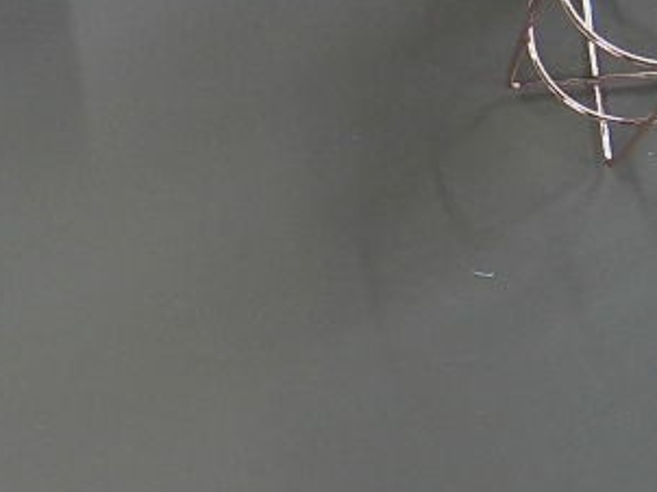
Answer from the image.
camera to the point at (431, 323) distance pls 47.3 cm
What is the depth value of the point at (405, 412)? 46.3 cm
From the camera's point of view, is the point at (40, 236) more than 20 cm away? yes
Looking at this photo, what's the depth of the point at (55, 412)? 46.7 cm
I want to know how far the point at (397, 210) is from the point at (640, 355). 13.1 cm
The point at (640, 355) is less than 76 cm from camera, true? yes
